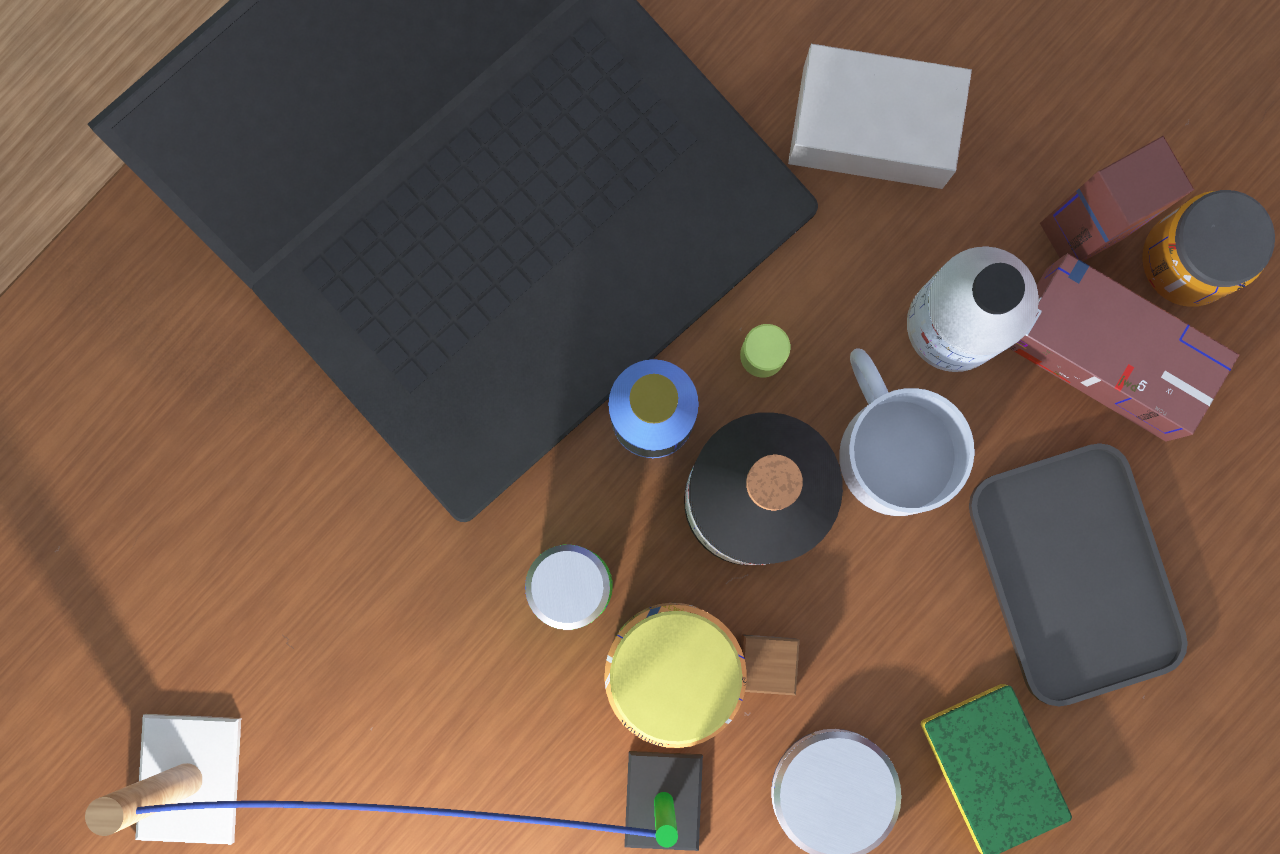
[request] How far is the cylinder near column 765, row 350 from where the picture was taken in meters? Format: JSON
[reply] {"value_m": 1.47}
[request] distance from the tray near column 1078, row 575 to the cube near column 770, row 664 in meters? Format: JSON
[reply] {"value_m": 0.22}
[request] From where this photo was taken, how far away is the cube near column 770, row 664 in meters? Format: JSON
[reply] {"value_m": 1.47}
[request] Tell me the distance from the camera to the can near column 568, row 586. In meters, please. Format: JSON
[reply] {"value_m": 1.38}
[request] How far away does the tray near column 1078, row 575 sit from the point where this was shot in meters? Format: JSON
[reply] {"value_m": 1.51}
[request] Measure the straight-line distance from the cylinder near column 765, row 350 to the can near column 568, row 586. In meters, please. Format: JSON
[reply] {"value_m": 0.22}
[request] How far from the camera would you say pixel column 543, row 134 is in meters? Format: JSON
[reply] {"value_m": 1.52}
[request] How much distance separates the camera from pixel column 469, row 405 in meters? Format: JSON
[reply] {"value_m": 1.51}
